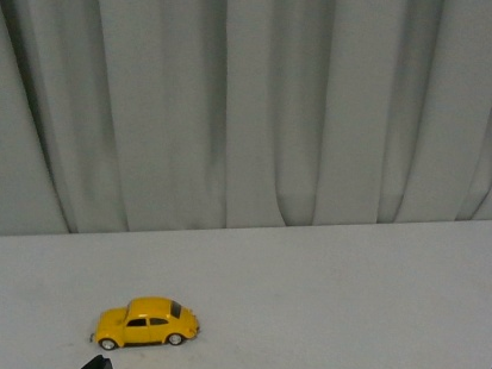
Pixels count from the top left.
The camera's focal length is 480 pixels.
What is the current distance between the fingertips and the beetle toy @ 145,323 in m? No need to be exact. Reply in plain English. -> That's about 0.38 metres.
